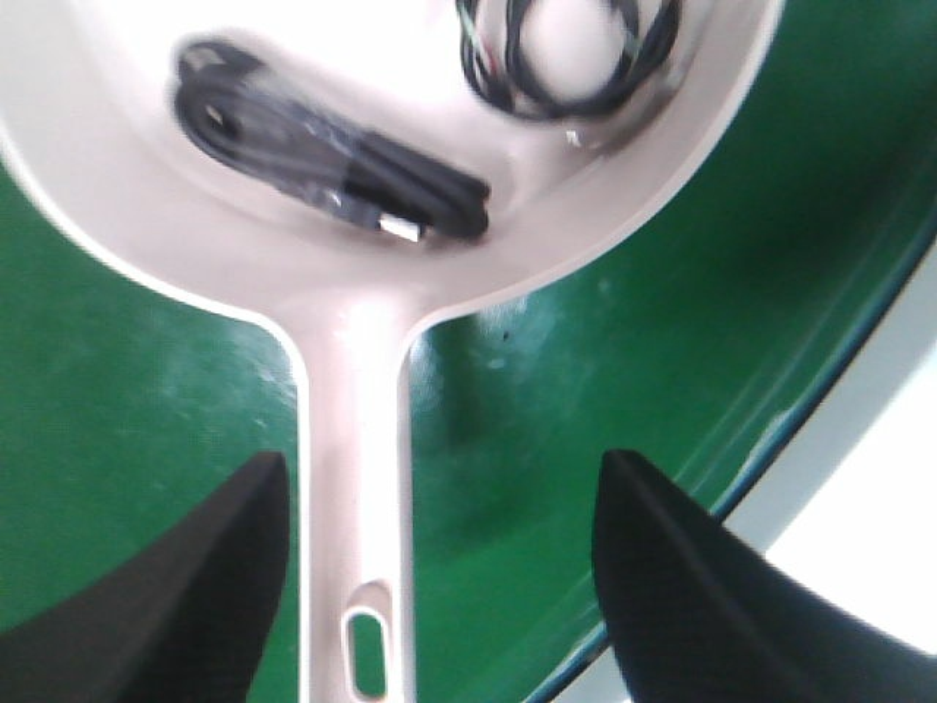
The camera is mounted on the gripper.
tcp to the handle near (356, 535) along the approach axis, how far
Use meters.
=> About 0.065 m along the axis.
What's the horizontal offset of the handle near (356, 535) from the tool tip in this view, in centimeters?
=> 2.5 cm to the left, more or less.
